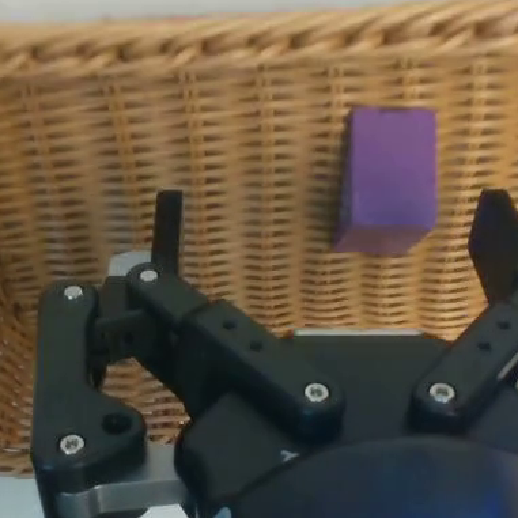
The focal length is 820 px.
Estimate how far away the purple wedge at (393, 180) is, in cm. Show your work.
Physical size ~ 3.2 cm
Edge pixels: (343, 175), (436, 186)
Size in pixels = sqrt((436 - 343)**2 + (186 - 175)**2) = 94 px
Depth = focal length * physical size / size in pixels = 820 * 3.2 / 94 = 27.9 cm
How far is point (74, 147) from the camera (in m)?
0.301
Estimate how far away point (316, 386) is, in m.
0.135
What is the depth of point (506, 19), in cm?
22.2
